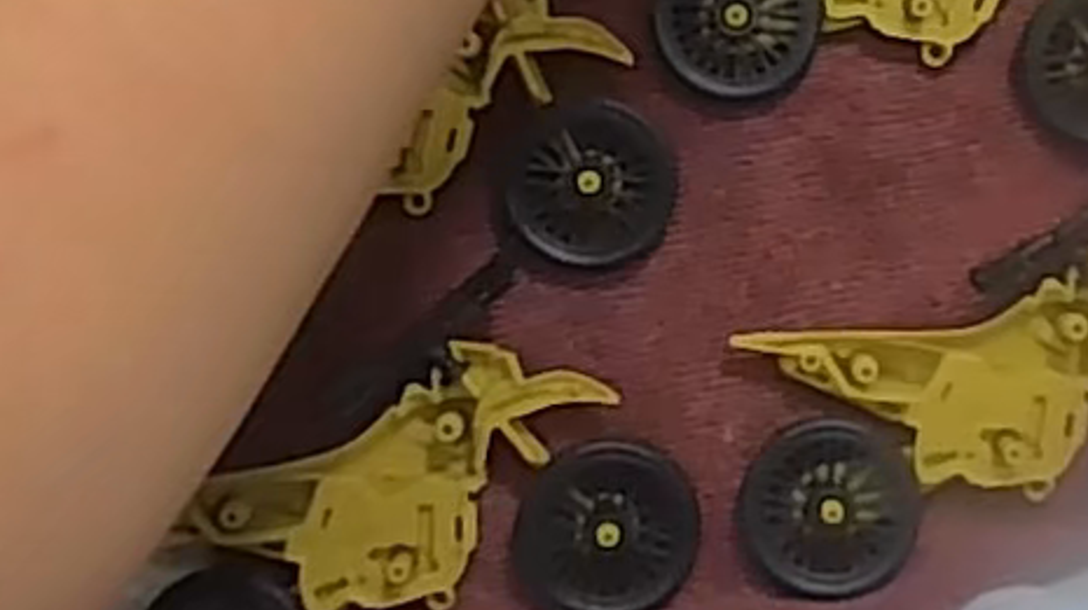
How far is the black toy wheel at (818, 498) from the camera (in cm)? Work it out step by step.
Edges: (735, 512), (922, 512)
Physical size ≈ 4.1 cm
Apparent size = 922 - 735 = 187 px
Focal length ≈ 1490 px
Distance = focal length × physical size / apparent size = 1490 × 4.1 / 187 = 32.7 cm
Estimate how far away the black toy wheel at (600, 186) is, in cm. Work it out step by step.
Edges: (502, 188), (679, 186)
Physical size ≈ 3.9 cm
Apparent size = √((679 - 502)² + (188 - 186)²) = 177 px
Distance = focal length × physical size / apparent size = 1490 × 3.9 / 177 = 32.8 cm
